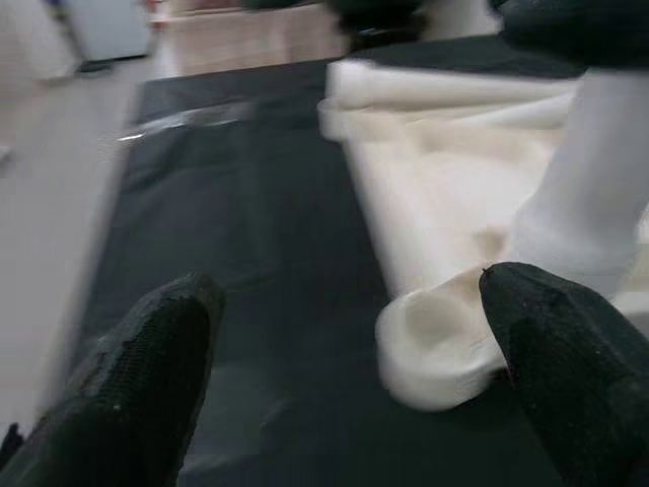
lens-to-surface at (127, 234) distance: 360 millimetres
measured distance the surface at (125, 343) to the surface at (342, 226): 284 millimetres
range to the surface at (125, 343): 68 millimetres
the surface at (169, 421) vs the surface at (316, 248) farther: The surface at (316, 248)
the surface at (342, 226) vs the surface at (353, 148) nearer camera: The surface at (342, 226)
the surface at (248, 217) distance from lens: 367 millimetres
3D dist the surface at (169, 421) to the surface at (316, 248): 260 millimetres
